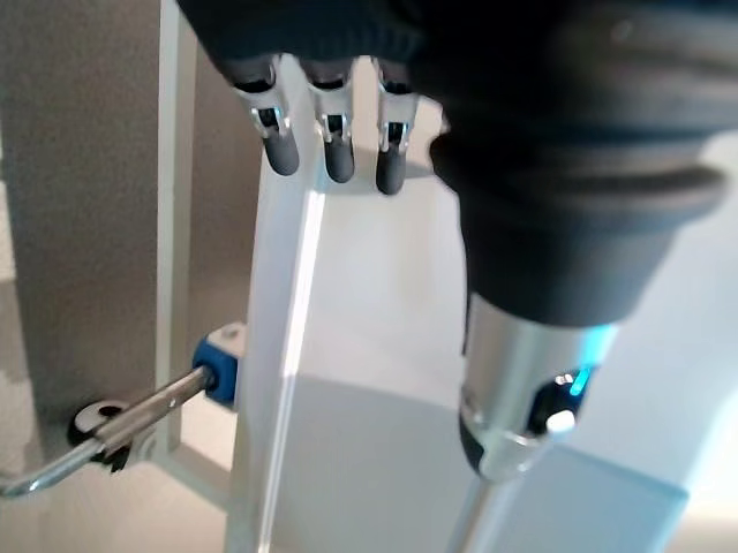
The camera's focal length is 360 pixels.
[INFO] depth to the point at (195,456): 0.543 meters.
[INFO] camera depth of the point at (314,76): 0.136 meters.
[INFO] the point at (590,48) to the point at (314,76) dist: 0.118 meters.
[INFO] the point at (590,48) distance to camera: 0.043 meters.
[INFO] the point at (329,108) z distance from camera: 0.154 meters.
